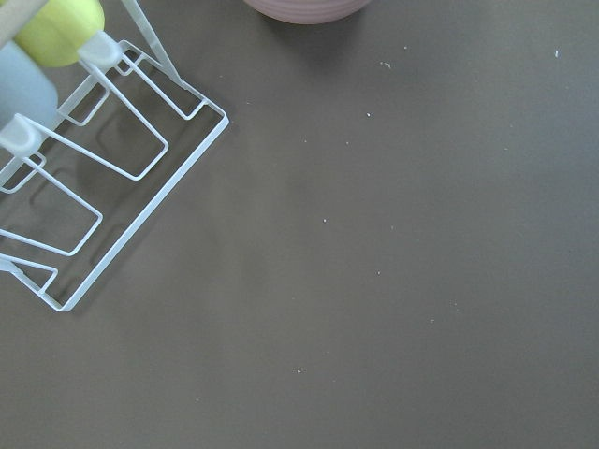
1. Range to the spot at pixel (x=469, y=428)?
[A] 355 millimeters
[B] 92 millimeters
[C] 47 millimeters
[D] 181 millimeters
[A] 355 millimeters
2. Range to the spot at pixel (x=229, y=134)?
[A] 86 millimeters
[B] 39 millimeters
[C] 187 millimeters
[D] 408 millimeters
[D] 408 millimeters
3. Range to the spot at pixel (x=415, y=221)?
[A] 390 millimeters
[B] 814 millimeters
[A] 390 millimeters
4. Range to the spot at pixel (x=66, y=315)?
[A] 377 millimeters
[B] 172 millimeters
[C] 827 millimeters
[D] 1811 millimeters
[A] 377 millimeters
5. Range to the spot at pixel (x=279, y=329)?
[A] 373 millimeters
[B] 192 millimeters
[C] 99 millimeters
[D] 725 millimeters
[A] 373 millimeters
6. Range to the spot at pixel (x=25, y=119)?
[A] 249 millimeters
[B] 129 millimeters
[A] 249 millimeters
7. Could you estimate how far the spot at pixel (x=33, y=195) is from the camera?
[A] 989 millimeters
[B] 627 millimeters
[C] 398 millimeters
[C] 398 millimeters
